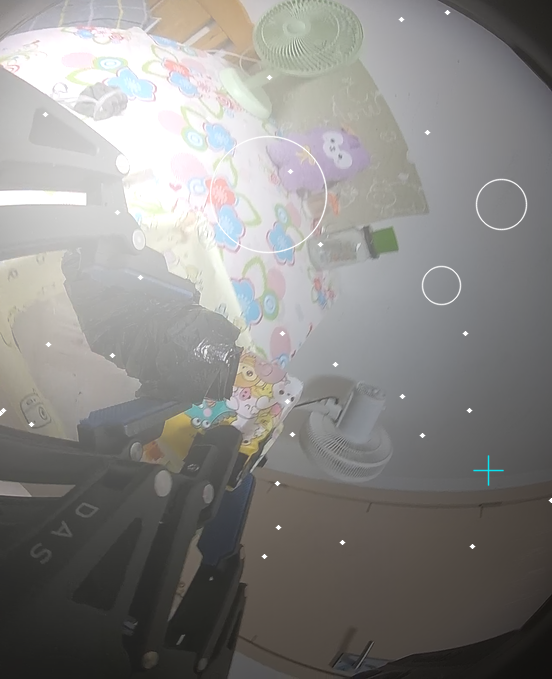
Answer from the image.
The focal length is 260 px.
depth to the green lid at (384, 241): 433 millimeters
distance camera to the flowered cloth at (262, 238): 393 millimeters
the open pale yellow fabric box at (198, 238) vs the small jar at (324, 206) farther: the small jar
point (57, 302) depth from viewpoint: 159 millimeters
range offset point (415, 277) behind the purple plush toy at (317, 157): 130 millimeters
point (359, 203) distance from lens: 527 millimeters
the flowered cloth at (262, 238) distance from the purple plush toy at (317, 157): 234 millimeters
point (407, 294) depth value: 578 millimeters
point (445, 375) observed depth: 612 millimeters
